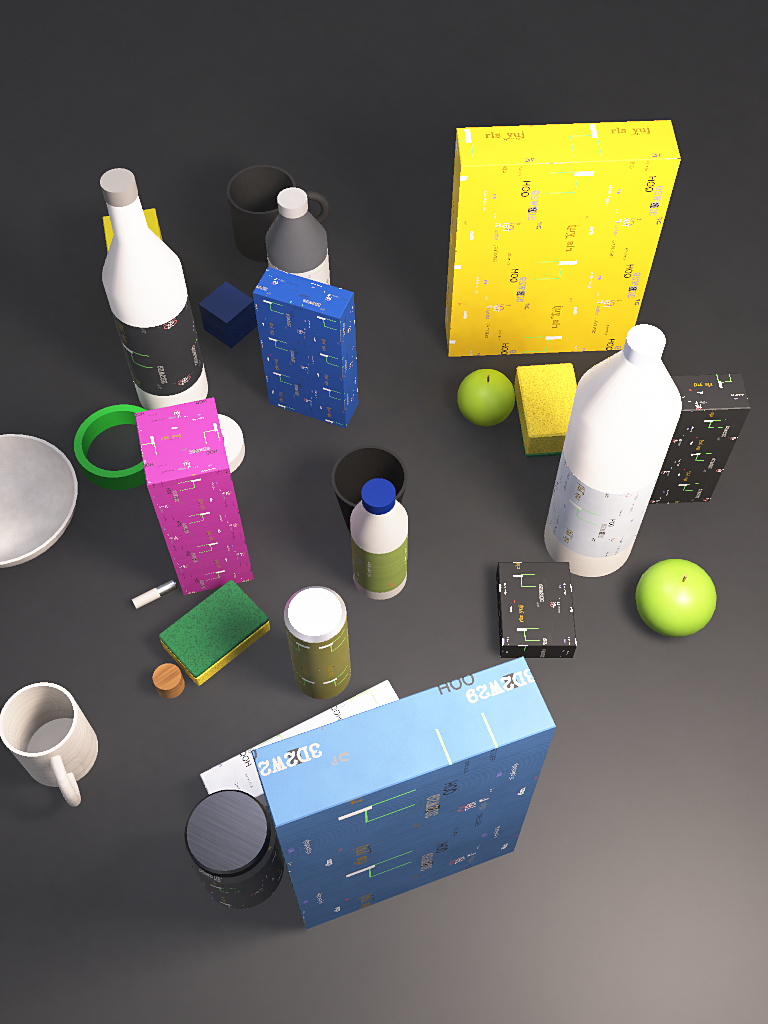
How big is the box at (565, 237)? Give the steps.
Physical size ≈ 20.5 cm
Edges: (450, 242), (659, 234)
Size in pixels = √((659 − 450)² + (242 − 234)²) = 209 px
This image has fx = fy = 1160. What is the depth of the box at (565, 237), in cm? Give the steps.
Distance from the camera = focal length × physical size ÷ size in pixels = 1160 × 20.5 ÷ 209 = 113.8 cm
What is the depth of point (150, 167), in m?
1.44
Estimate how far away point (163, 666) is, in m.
1.07
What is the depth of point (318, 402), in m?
1.21
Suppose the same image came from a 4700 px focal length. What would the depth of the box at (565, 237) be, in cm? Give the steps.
Distance from the camera = focal length × physical size ÷ size in pixels = 4700 × 20.5 ÷ 209 = 461.0 cm
